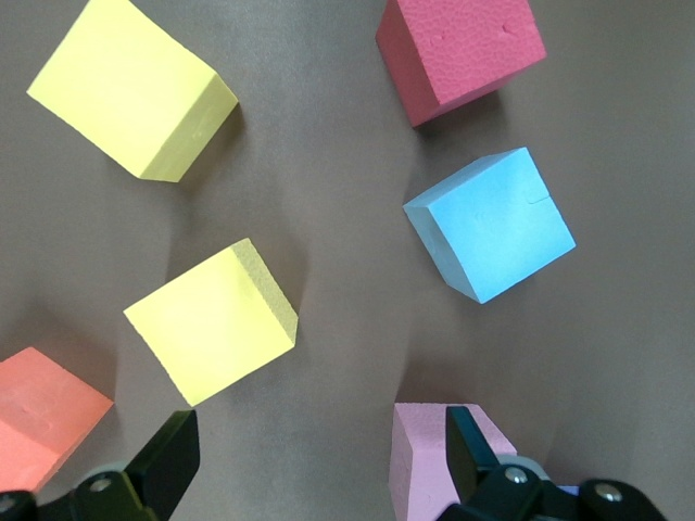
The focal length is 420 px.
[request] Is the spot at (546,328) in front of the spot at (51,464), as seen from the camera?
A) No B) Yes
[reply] A) No
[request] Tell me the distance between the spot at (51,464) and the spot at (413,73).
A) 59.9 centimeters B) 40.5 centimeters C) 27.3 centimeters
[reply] C) 27.3 centimeters
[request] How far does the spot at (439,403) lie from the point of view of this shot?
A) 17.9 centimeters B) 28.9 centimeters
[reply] B) 28.9 centimeters
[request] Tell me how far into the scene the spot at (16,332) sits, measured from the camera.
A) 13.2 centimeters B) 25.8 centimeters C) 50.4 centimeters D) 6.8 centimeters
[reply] B) 25.8 centimeters
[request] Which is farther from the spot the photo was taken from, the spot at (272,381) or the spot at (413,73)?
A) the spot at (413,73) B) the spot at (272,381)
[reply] B) the spot at (272,381)
